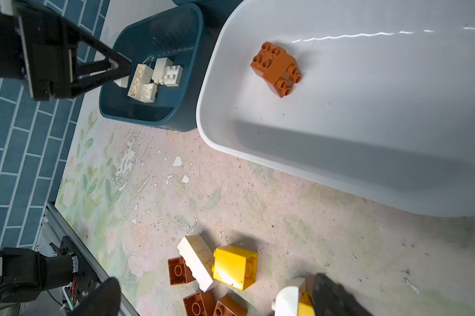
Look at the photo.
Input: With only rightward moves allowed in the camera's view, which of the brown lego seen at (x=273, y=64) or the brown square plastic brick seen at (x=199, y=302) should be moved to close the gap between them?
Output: the brown square plastic brick
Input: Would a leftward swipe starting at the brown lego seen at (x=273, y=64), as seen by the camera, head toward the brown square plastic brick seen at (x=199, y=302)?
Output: yes
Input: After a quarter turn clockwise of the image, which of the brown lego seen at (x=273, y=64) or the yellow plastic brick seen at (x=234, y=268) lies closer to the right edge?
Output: the brown lego
